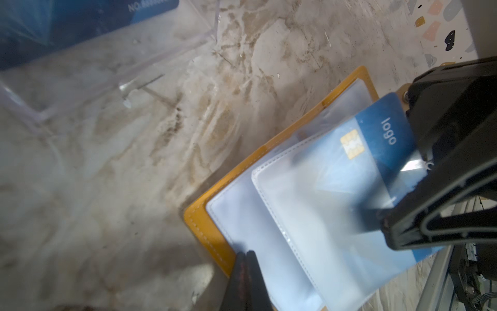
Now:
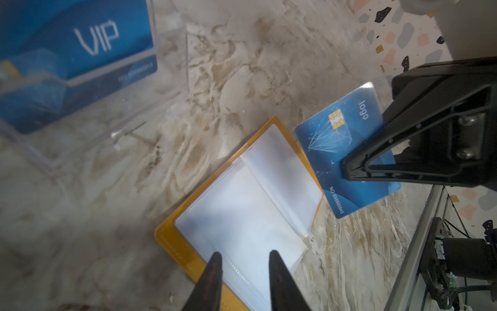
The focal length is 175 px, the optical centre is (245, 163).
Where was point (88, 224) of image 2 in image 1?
[90, 202]
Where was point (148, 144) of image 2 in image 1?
[167, 104]
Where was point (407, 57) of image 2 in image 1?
[453, 31]
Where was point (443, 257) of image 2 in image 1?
[475, 259]
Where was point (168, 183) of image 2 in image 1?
[190, 156]
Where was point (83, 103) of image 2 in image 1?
[81, 37]
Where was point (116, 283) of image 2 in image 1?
[128, 280]
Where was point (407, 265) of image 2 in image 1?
[437, 265]
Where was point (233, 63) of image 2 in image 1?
[267, 13]
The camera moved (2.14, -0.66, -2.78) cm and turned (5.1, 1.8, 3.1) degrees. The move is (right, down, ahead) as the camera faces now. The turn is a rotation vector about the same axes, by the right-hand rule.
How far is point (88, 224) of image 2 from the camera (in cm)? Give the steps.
In image 1: (90, 202)
Lens distortion: small
With the camera's turn undone = (90, 202) rotated by (-5.1, -1.8, -3.1) degrees = (78, 229)
Disparity in x = 78 - 88 = -10 px
Pixels from centre = 78 - 245 = -167 px
Depth = (focal length * move right - pixels from centre * move ahead) / disparity = (175 * 2.14 - (-167) * (-2.78)) / (-10) = (374.5 - 464.26) / (-10) = -89.76 / (-10) = 9.0 cm
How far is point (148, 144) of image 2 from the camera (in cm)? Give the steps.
In image 1: (167, 104)
Lens distortion: small
With the camera's turn undone = (167, 104) rotated by (-5.1, -1.8, -3.1) degrees = (160, 125)
Disparity in y = 125 - 144 = -19 px
Pixels from centre = 125 - 163 = -38 px
Depth = (focal length * move down - pixels from centre * move ahead) / disparity = (175 * (-0.66) - (-38) * (-2.78)) / (-19) = (-115.5 - 105.64) / (-19) = -221.14 / (-19) = 11.6 cm
